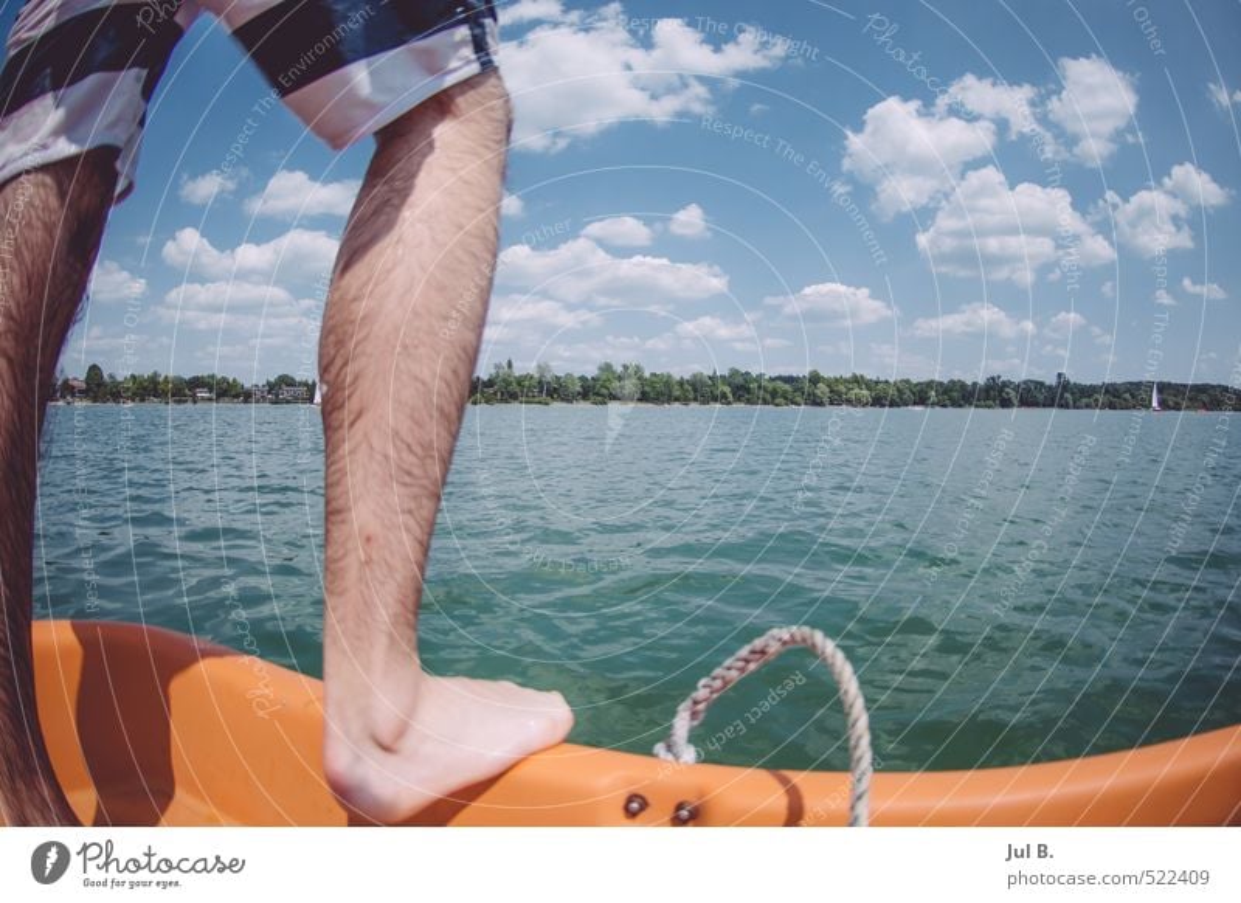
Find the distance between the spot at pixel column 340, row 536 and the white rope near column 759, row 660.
31.4 cm

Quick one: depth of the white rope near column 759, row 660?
57.4 cm

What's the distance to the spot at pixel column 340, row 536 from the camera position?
54.1 cm

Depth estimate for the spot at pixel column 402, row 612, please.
53.9 cm

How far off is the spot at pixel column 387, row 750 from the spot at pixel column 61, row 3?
59.2 cm

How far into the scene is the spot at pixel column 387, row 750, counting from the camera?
55.7 cm

